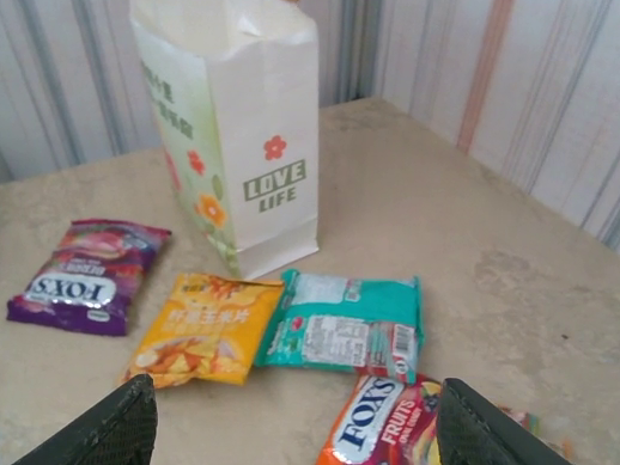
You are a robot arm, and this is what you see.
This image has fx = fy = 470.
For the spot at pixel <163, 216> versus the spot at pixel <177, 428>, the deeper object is the spot at pixel <163, 216>.
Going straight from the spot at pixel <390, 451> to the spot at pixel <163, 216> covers 43 cm.
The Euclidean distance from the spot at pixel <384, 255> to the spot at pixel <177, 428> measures 31 cm.
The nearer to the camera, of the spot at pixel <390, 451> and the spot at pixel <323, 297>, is the spot at pixel <390, 451>.
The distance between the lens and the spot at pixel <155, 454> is 39 cm.
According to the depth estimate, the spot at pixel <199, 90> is 40 cm from the camera.
